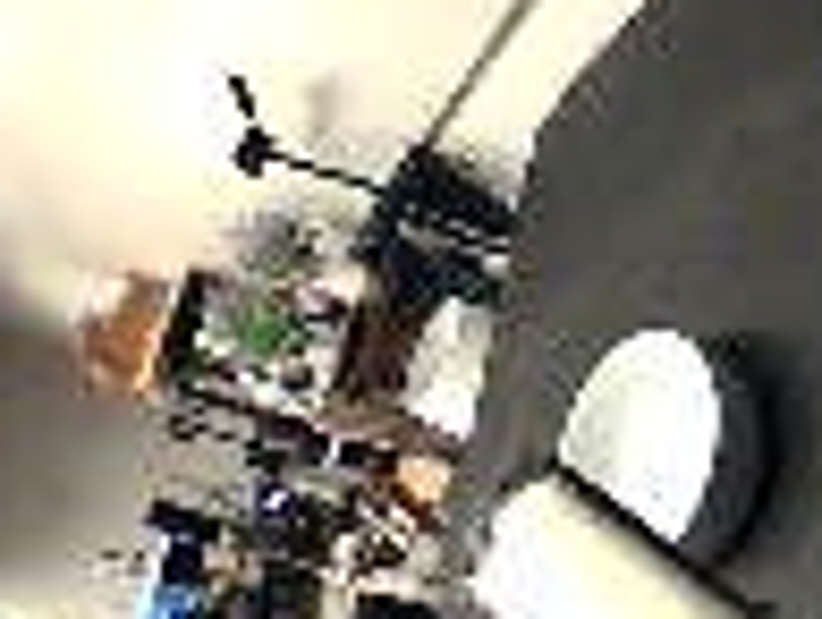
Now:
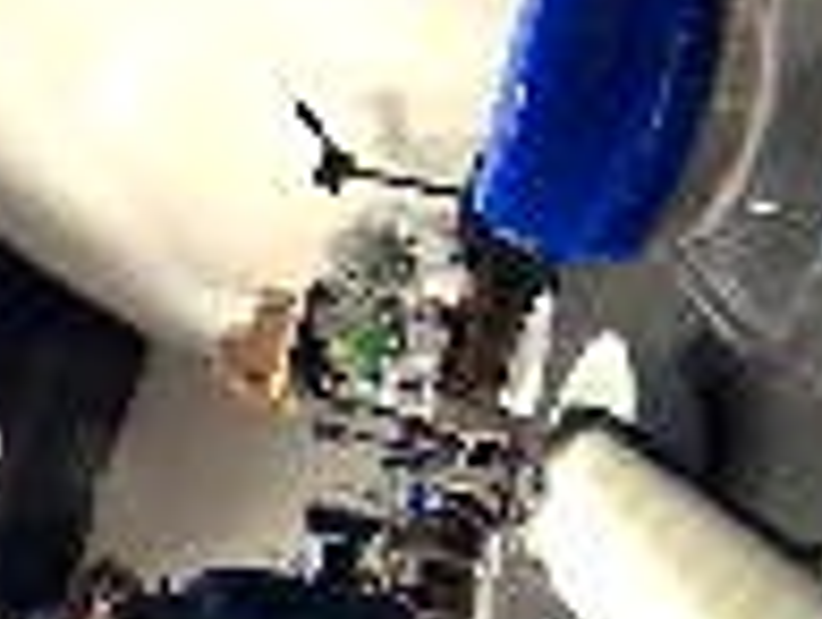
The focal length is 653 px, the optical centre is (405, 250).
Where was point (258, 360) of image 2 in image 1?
[120, 347]
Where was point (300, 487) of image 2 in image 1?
[146, 483]
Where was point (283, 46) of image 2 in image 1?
[226, 17]
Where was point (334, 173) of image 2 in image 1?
[256, 156]
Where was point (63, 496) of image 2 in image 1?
out of view
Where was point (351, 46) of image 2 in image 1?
[301, 27]
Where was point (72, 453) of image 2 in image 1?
out of view
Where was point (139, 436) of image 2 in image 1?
out of view
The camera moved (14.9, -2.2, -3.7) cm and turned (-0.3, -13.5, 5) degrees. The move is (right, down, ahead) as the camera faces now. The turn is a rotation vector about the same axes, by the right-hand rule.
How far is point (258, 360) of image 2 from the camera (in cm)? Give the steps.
Match in image 1: (120, 347)
Lens distortion: too large to triangulate
Depth by eye: about 287.2 cm
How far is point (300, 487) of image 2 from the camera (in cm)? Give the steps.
Match in image 1: (146, 483)
Lens distortion: too large to triangulate
Depth by eye: about 575.1 cm
